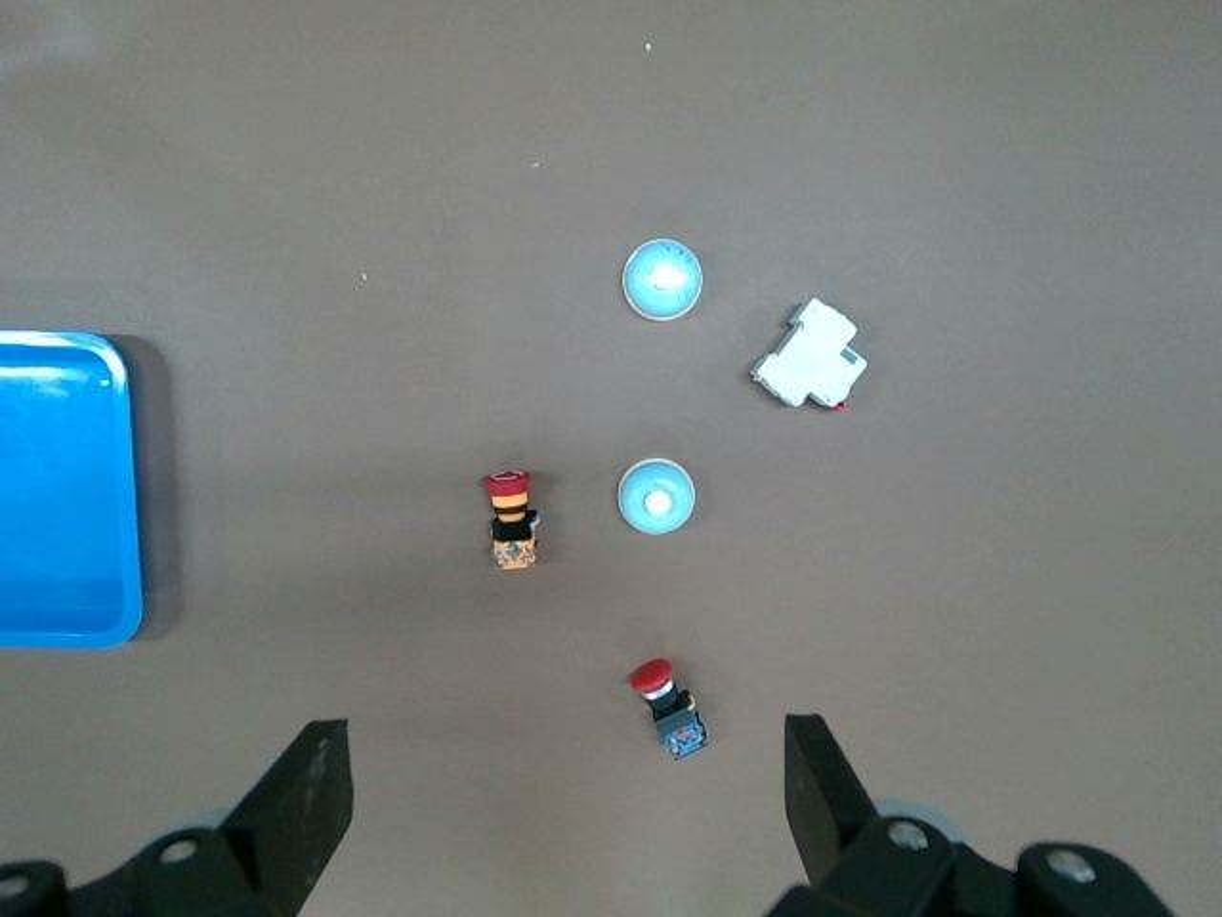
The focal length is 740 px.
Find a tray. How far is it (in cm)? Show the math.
Location: (69, 539)
Edge pixels: (71, 333), (71, 646)
Apparent size = 646 - 333 = 313 px
Physical size ≈ 26.3 cm
Depth = focal length * physical size / apparent size = 740 * 26.3 / 313 = 62.2 cm
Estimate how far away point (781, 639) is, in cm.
64.2
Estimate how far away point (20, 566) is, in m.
0.638
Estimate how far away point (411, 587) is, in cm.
64.0
